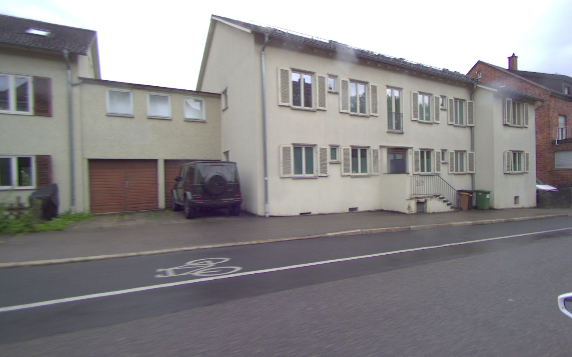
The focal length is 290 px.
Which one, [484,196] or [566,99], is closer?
[484,196]

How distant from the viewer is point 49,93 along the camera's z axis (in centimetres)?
1134

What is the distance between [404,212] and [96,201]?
515 inches

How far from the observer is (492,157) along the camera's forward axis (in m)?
16.5

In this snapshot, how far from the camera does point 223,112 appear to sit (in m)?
14.0

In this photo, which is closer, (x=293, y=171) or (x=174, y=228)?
(x=174, y=228)

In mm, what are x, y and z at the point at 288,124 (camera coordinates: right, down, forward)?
(26, -2113, 11474)

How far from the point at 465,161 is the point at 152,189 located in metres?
17.0

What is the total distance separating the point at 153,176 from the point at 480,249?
1801cm

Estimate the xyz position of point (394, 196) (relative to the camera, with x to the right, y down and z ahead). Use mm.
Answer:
(4766, 699, 13100)

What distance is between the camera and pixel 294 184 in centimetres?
1160

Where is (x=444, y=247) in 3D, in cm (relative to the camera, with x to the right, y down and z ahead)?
(883, 364, 1654)

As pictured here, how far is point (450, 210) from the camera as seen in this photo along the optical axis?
1335 centimetres

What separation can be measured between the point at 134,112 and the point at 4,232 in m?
7.33

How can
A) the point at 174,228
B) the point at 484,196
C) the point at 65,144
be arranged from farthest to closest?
the point at 484,196
the point at 65,144
the point at 174,228

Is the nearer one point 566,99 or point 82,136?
point 82,136

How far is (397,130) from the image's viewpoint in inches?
567

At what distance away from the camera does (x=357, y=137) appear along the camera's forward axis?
1319cm

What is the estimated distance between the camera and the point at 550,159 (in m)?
22.8

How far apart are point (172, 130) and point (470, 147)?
1651cm

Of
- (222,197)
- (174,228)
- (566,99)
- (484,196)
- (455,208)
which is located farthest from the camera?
(566,99)

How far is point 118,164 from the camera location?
42.1ft

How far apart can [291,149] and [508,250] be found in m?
7.46
